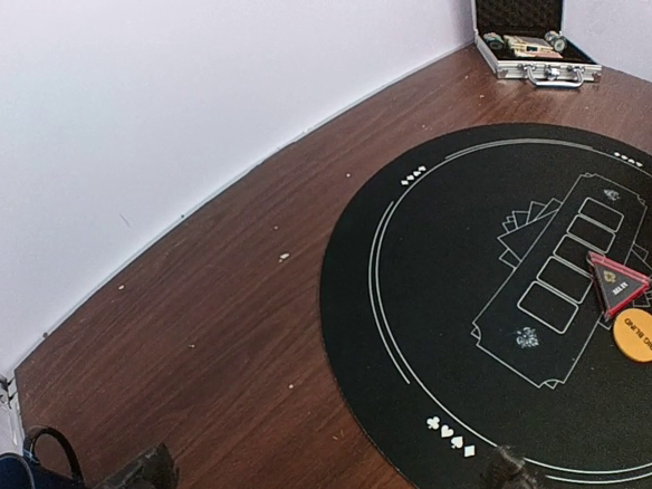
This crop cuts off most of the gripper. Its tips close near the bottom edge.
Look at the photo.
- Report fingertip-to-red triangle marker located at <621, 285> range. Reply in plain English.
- About 30.4 cm straight-line.
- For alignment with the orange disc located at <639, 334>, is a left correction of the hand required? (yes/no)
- no
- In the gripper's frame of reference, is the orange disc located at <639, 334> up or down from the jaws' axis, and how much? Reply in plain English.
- The gripper should go 4.7 cm down.
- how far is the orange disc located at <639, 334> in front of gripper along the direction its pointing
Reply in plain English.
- That'd be 12.8 cm.
